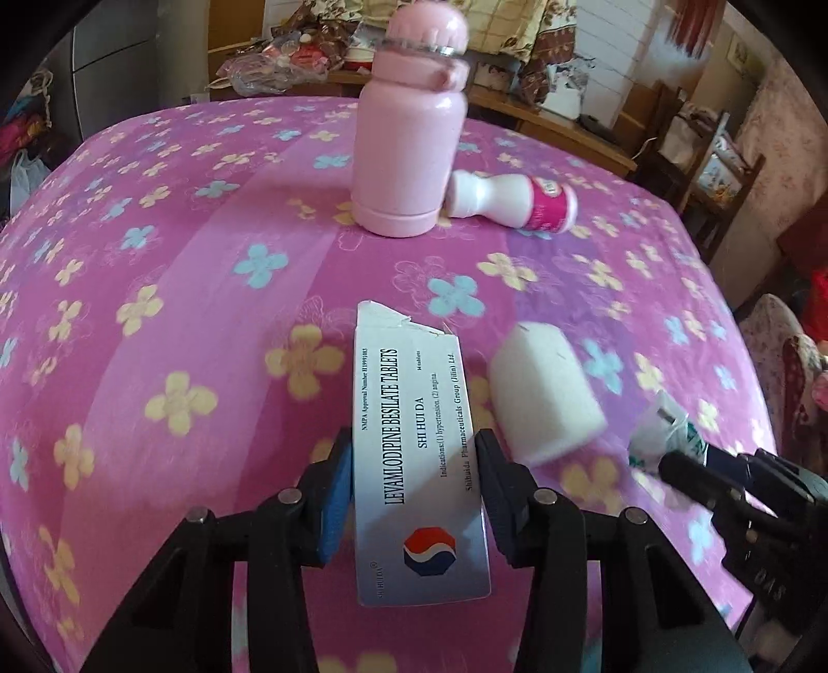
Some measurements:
<question>Set the gripper width for the tablet box: how wide is it? Give it in inches. No need to be exact.</question>
<answer>2 inches</answer>
